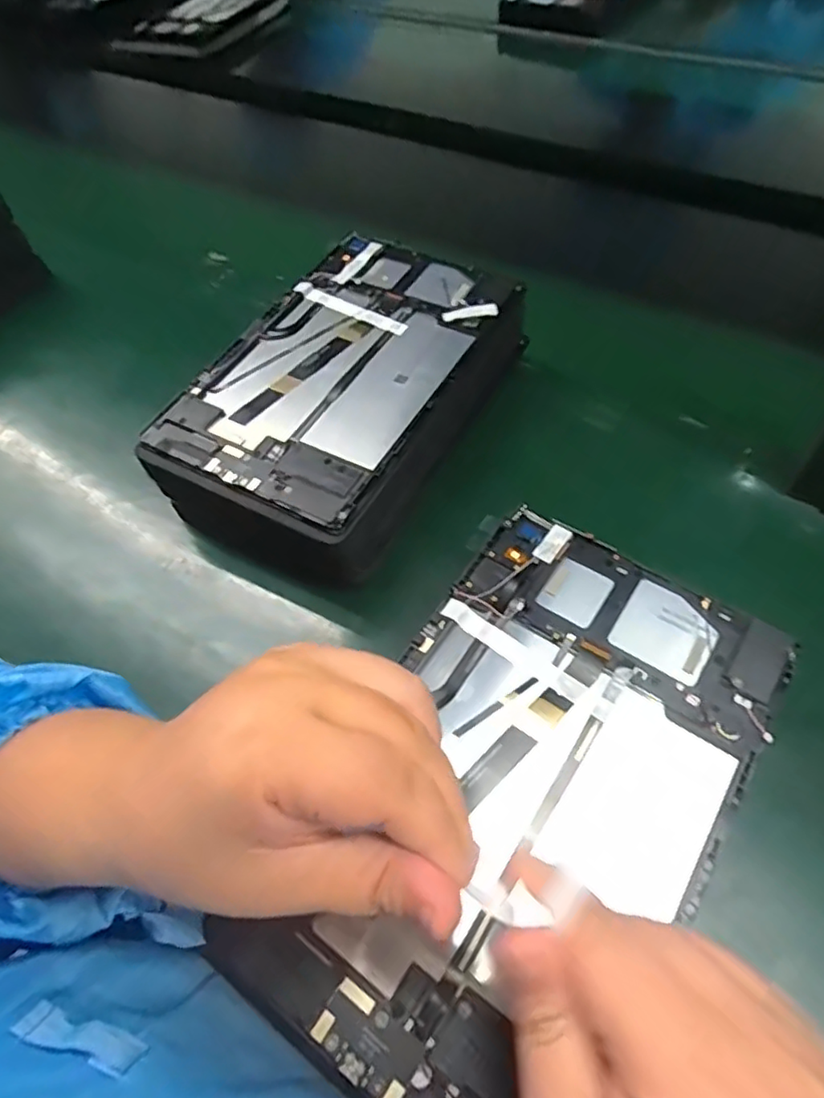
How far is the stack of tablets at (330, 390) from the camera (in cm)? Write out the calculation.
Endpoints: (426, 254), (226, 546)
Actual size ~ 23.6 cm
Apparent size = sqrt((426 - 226)**2 + (546 - 254)**2) = 354 px
Focal length ~ 630 px
Distance from the camera = focal length * actual size / apparent size = 630 * 23.6 / 354 = 42.0 cm
